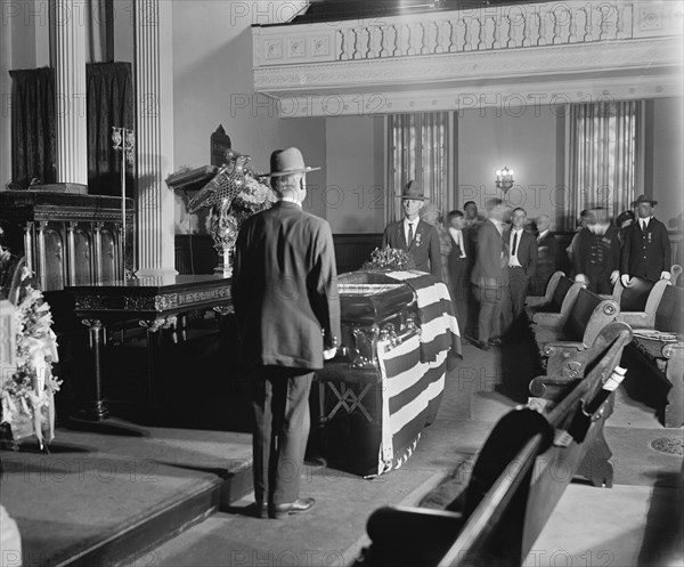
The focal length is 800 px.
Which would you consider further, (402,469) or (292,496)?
(402,469)

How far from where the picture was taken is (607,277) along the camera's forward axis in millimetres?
11164

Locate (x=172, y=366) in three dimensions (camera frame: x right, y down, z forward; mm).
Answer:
(-1284, 631, 6055)

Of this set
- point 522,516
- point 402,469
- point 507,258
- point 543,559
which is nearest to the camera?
point 522,516

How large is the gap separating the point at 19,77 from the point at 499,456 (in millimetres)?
12241

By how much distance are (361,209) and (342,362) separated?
42.2ft

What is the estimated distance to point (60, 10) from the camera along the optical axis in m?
9.34

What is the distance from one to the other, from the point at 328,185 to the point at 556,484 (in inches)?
581

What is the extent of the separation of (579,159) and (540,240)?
13.2 ft

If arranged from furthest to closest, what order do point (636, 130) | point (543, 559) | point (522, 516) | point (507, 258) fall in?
point (636, 130), point (507, 258), point (543, 559), point (522, 516)

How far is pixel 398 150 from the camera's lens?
1662cm

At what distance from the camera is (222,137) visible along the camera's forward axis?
1272 centimetres

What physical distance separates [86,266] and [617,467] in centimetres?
523

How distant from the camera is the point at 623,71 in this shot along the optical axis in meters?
12.3

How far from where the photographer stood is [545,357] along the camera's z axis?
258 inches

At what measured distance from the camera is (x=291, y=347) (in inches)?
142

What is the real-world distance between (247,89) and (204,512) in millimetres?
10688

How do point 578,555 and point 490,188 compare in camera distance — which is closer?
point 578,555

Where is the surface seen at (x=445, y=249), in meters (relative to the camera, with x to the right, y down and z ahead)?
(1.59, -0.53, 12.34)

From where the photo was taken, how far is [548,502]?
2670 mm

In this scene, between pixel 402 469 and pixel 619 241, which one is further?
pixel 619 241

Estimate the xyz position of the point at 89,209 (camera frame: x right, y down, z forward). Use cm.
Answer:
(-244, -72, 771)

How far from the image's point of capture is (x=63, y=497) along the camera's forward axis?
11.9 ft
